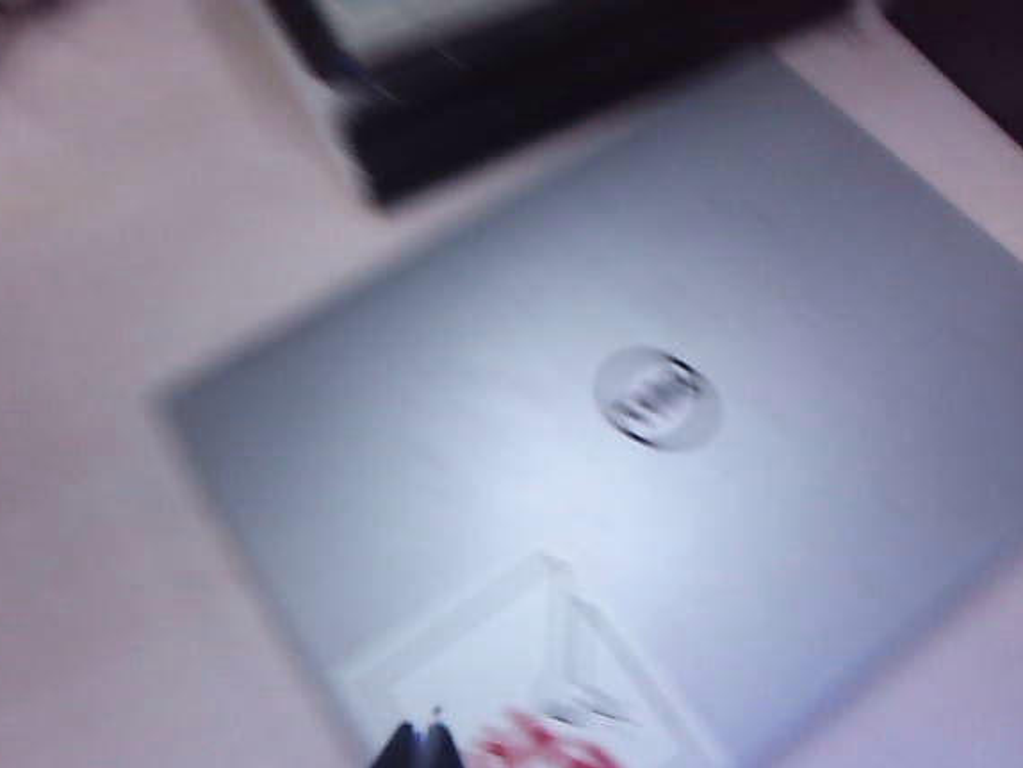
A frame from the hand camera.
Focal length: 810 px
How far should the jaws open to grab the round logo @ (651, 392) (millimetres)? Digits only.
49

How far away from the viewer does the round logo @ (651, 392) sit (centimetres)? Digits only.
30.6

